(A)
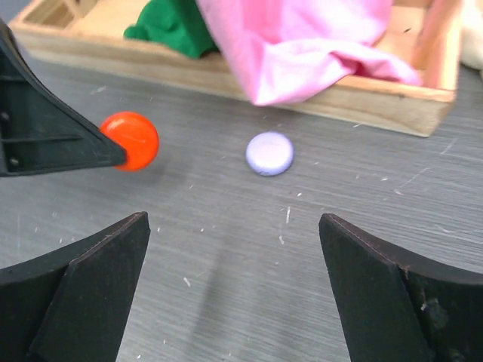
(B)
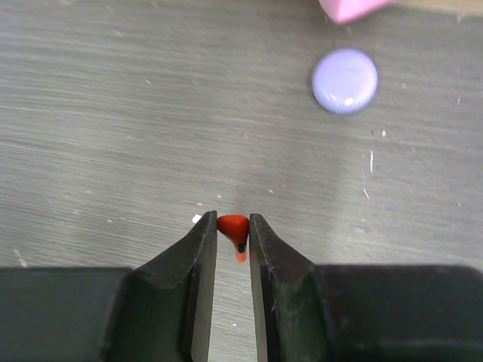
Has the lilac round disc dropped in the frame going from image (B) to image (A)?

yes

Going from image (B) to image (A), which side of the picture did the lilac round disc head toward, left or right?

left

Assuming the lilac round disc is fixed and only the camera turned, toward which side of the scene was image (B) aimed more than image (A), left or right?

left

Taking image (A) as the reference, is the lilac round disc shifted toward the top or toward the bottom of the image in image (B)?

toward the top

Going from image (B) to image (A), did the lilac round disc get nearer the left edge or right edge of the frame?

left edge

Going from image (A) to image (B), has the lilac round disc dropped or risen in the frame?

risen

